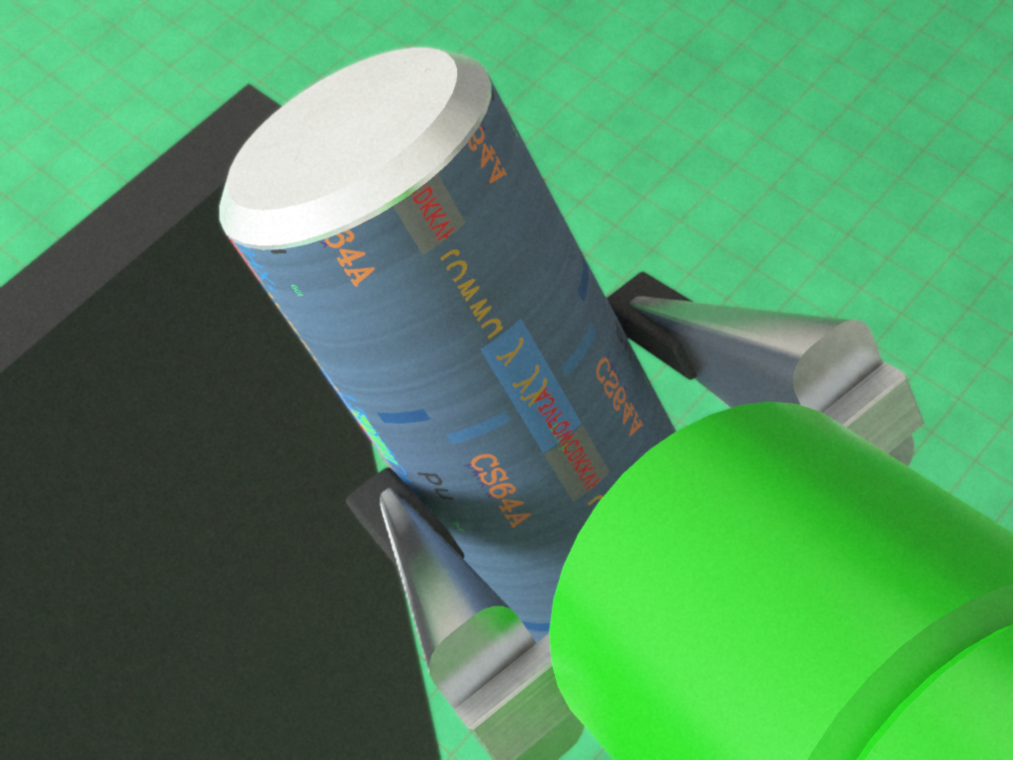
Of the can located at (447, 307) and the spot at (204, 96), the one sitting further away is the spot at (204, 96).
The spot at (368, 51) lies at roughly 1.60 m from the camera.
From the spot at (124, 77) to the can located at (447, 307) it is 1.43 m.
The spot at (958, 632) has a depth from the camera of 0.17 m.
